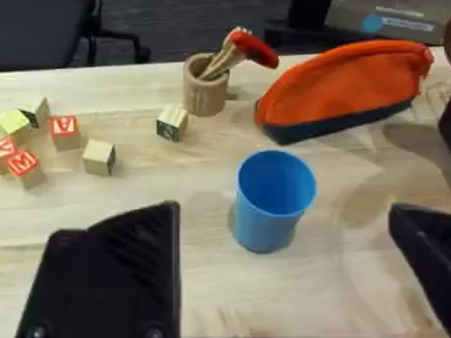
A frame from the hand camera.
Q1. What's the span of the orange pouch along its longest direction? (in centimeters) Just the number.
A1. 23.3

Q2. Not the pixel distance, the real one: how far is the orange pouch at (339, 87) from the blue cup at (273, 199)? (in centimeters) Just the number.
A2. 17.5

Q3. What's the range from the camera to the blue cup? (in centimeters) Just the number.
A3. 52.0

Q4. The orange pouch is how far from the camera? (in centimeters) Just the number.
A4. 58.2

